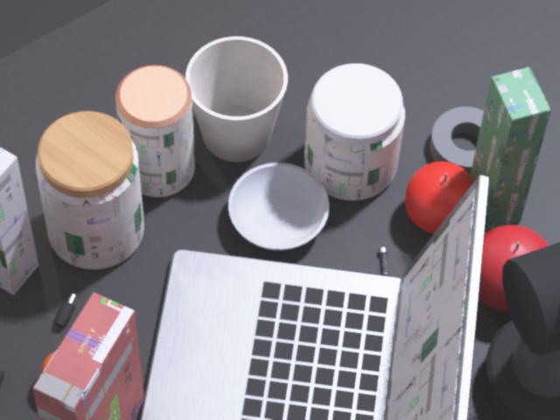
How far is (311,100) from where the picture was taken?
154.9 cm

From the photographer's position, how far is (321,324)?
1518 millimetres

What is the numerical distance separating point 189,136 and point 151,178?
56mm

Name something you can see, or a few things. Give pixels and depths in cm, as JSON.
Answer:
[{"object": "plug", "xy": [66, 311], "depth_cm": 151.8}, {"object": "jar", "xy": [90, 190], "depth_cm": 144.2}]

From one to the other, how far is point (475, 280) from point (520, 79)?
0.20m

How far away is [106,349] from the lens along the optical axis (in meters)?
1.33

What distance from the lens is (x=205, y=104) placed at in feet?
5.30

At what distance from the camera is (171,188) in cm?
158.2

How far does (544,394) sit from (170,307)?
1.088 ft

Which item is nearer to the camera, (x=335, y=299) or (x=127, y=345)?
(x=127, y=345)

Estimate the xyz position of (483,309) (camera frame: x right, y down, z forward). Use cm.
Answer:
(18.0, 8.8, 154.2)

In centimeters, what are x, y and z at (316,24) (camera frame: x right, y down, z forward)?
(3.5, -18.1, 170.1)

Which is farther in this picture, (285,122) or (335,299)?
(285,122)

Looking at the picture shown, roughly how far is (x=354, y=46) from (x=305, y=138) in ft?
0.50

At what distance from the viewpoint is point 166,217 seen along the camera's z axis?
1.58 meters

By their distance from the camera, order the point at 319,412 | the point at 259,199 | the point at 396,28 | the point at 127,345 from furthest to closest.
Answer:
the point at 396,28, the point at 259,199, the point at 319,412, the point at 127,345

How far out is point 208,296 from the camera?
5.018ft

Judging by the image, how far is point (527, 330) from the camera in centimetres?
136.5
